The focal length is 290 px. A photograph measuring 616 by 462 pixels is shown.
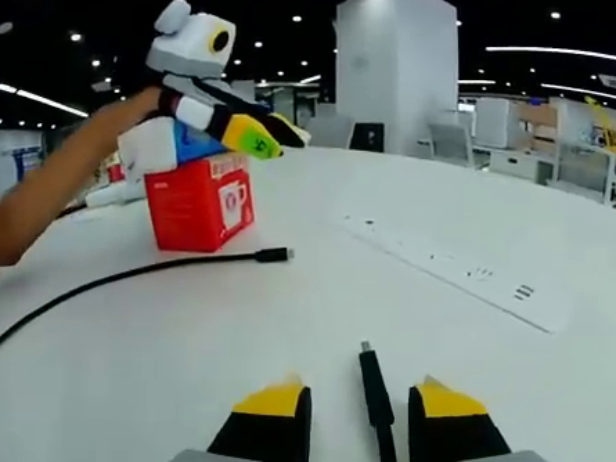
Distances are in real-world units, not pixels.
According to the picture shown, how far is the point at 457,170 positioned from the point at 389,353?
706mm

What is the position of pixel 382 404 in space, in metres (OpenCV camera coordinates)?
(0.029, 0.073, 0.104)

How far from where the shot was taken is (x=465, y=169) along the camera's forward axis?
0.742 metres

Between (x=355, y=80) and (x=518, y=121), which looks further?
(x=355, y=80)

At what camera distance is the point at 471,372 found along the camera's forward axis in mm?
121

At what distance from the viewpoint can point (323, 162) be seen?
2.797ft

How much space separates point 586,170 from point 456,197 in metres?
1.643

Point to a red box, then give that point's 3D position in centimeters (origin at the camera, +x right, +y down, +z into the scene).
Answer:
[200,205], at (-10.6, -2.5, 27.3)

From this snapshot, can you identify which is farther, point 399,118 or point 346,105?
point 346,105

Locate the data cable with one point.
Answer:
(382,446)

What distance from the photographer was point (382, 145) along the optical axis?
2.520 meters

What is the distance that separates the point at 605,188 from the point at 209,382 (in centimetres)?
205.0

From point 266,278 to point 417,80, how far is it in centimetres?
278.6

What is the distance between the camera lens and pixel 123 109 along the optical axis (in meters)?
0.242

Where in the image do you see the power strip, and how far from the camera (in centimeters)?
(457, 269), 22.3 centimeters

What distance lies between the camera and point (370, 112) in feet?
8.836

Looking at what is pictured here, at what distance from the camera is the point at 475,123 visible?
6.095 ft

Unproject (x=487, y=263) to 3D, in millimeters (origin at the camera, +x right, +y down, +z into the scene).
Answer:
(161, 29, 228)

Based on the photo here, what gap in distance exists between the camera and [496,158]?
1.740 m
